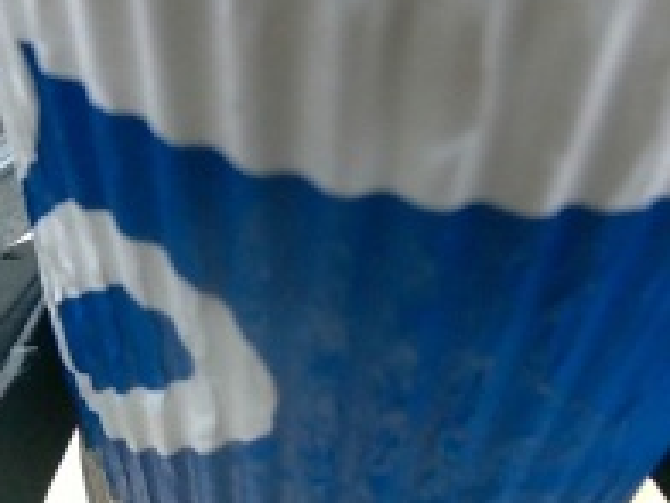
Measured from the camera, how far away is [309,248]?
1.84 inches

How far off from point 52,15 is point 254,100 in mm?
14

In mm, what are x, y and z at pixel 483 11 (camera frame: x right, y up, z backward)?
(7, 12, -37)

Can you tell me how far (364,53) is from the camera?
3.8cm

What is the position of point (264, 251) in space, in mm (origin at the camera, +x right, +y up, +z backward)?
(-5, 0, -48)

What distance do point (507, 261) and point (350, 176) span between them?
0.011m

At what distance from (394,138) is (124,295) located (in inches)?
1.00

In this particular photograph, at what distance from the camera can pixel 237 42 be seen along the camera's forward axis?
0.039m

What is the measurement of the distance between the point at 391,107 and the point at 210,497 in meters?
0.041

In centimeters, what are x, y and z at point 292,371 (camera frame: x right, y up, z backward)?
(-0.3, -0.9, -5.4)

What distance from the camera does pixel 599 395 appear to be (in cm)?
5.8

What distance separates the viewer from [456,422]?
56 millimetres

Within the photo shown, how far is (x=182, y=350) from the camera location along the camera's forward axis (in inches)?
2.18

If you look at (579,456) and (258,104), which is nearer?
(258,104)

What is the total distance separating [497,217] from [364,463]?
0.080ft

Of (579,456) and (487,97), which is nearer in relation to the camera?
(487,97)

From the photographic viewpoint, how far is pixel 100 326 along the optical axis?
5.9cm

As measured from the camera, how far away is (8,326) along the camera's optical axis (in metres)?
0.075

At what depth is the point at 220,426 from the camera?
0.194ft
